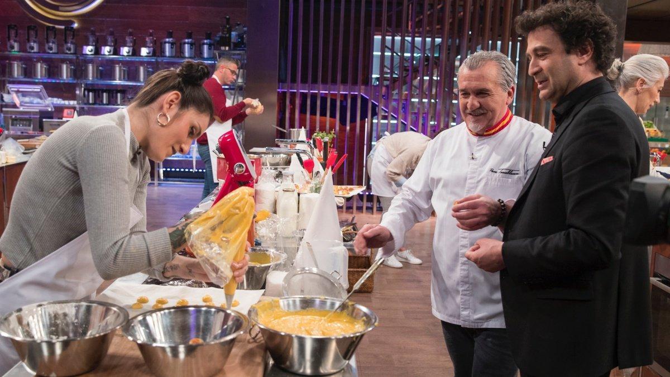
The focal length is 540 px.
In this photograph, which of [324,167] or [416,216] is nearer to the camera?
[416,216]

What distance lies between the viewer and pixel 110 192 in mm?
1202

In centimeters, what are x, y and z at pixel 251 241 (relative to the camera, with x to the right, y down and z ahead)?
(-30, 19, 198)

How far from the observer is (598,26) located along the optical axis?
4.46 feet

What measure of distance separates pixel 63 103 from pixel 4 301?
908cm

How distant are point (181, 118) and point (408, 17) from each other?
7525 mm

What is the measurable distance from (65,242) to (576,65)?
4.50 ft

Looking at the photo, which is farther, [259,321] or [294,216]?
[294,216]

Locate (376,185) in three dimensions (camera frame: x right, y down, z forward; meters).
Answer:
(0.43, -0.04, 5.70)

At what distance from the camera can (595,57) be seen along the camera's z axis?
1.39m

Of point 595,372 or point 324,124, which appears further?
point 324,124

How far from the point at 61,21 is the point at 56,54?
88cm

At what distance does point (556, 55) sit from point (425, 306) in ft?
9.75

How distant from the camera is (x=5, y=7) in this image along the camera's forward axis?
31.6 feet

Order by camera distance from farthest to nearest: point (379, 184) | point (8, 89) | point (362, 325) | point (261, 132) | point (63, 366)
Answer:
point (8, 89) → point (261, 132) → point (379, 184) → point (362, 325) → point (63, 366)

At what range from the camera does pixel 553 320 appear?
4.51 feet

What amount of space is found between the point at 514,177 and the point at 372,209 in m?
6.15

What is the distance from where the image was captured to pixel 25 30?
32.0ft

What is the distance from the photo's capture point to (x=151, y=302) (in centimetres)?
149

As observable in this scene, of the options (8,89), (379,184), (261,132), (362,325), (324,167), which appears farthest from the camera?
(8,89)

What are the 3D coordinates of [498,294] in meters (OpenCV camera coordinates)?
(0.56, 0.36, 1.86)

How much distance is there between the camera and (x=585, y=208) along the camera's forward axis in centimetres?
125

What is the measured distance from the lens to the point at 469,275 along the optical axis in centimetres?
189
